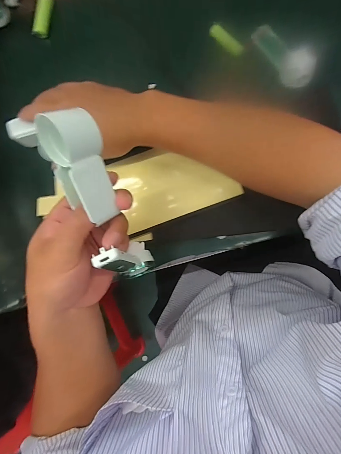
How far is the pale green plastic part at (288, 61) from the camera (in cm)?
31.8
